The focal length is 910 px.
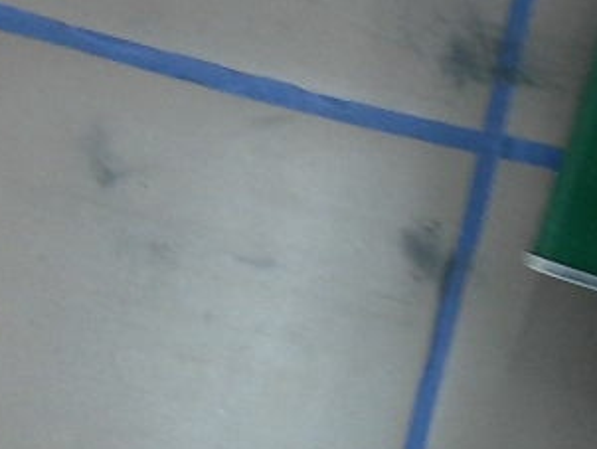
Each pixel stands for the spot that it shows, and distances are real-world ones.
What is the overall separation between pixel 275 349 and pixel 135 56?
144 mm

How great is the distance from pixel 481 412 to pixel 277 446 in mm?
98

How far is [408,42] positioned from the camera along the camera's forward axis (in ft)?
1.341

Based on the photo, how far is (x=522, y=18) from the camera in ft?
1.317

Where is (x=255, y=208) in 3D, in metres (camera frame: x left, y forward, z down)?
(0.019, 0.423, -0.007)

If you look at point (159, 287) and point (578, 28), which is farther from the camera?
point (159, 287)

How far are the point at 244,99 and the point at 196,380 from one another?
5.16 inches

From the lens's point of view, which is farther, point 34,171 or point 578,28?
point 34,171

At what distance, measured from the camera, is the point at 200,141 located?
42.4 centimetres

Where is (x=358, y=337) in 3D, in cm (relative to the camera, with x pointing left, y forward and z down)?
(-2.8, 42.2, 5.2)

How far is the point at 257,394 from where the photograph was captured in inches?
16.95

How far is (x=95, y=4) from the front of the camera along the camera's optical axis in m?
0.424

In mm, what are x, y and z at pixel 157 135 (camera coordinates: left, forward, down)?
(62, 426, -39)

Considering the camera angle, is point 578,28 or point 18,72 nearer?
point 578,28

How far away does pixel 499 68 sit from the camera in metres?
0.405

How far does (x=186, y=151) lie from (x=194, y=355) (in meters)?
0.093

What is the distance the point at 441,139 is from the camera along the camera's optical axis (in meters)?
0.410

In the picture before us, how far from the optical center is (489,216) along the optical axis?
41.0cm

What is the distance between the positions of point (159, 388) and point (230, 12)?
0.570ft

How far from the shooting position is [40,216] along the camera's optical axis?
435mm

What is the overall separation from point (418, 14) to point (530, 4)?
49 millimetres
